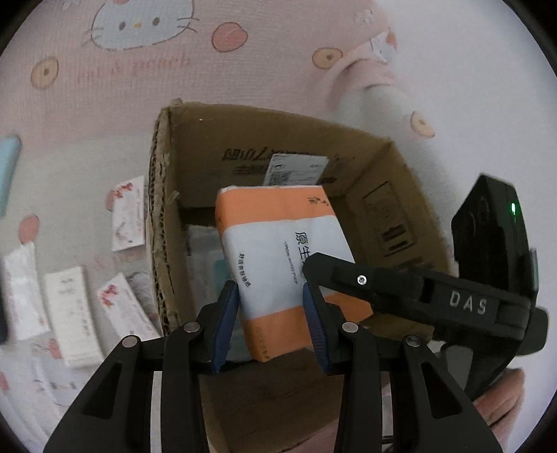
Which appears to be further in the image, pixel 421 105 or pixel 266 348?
pixel 421 105

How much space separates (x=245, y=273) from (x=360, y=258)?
0.831 feet

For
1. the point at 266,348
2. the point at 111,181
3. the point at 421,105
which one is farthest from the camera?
the point at 421,105

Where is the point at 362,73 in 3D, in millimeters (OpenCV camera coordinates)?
(162, -292, 312)

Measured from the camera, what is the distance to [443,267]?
0.209 meters

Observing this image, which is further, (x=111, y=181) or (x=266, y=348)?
(x=111, y=181)

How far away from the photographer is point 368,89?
0.315 meters

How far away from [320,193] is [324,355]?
4.56 inches

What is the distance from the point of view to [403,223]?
25.8cm

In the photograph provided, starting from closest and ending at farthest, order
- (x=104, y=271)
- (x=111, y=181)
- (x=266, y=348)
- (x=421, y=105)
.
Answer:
(x=266, y=348)
(x=104, y=271)
(x=111, y=181)
(x=421, y=105)

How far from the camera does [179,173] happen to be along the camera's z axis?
18.5 cm

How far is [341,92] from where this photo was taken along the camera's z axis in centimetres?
35.4

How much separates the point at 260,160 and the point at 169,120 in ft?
0.337

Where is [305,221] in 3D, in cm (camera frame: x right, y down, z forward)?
(1.8, -0.4, 14.3)

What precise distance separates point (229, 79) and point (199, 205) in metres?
0.272

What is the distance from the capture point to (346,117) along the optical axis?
1.207ft

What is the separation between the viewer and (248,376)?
0.526 feet

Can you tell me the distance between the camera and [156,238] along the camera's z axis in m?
0.094

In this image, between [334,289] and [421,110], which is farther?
[421,110]

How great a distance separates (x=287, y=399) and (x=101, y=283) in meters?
0.258

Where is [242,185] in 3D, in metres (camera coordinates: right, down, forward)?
(-0.039, -0.046, 0.234)

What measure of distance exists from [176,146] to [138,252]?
0.166 meters

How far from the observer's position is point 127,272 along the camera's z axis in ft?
0.744
